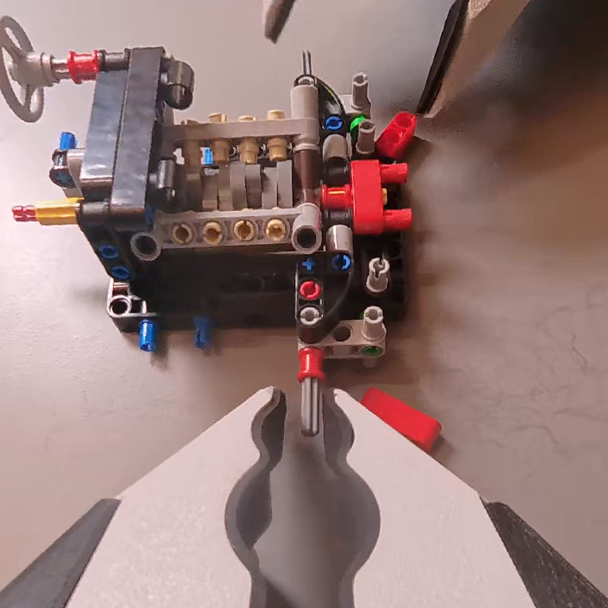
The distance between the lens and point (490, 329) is 18 centimetres.
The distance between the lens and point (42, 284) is 19 centimetres.
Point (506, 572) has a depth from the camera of 7 centimetres.
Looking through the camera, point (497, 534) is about 8 centimetres away.
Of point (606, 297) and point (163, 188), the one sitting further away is point (606, 297).
